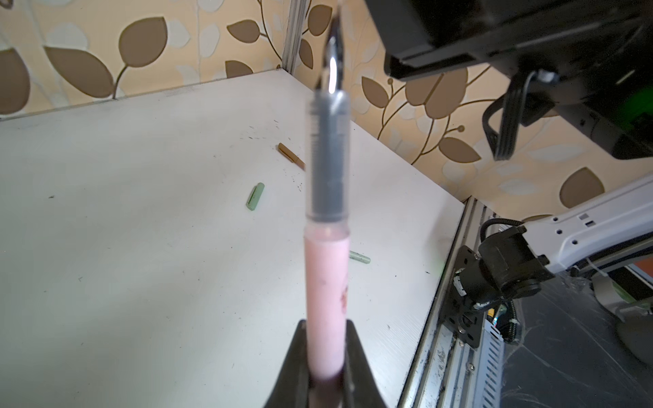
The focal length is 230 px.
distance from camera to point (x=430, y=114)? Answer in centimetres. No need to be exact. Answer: Somewhere near 64 cm.
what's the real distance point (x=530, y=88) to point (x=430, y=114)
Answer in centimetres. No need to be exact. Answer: 59 cm or so.
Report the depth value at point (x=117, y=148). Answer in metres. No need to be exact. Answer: That's 0.40 m.
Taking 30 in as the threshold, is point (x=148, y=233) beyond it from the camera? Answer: Nope.
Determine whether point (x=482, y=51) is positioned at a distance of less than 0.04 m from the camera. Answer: Nope.
